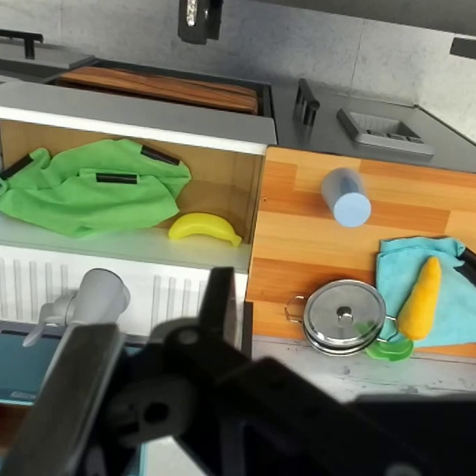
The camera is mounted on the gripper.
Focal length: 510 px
* **width of the lid near x=339, y=303 in scene:** 10.1 centimeters
* **closer one (the yellow banana near x=202, y=225, the white sink near x=123, y=129):** the white sink
* **3D dist the green cloth near x=75, y=196 to the white sink near x=123, y=129:** 13.6 centimeters
